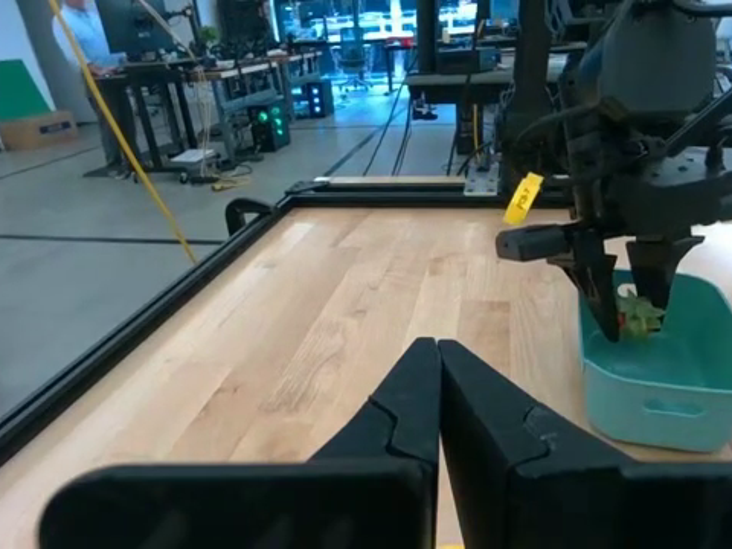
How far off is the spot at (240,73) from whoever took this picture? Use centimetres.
458.6 centimetres

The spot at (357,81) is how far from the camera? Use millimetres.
5186 millimetres

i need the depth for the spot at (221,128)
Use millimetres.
4645 millimetres

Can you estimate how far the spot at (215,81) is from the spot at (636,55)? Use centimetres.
474.0 centimetres

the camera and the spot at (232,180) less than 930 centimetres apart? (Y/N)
Y

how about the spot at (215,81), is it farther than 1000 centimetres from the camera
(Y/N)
N

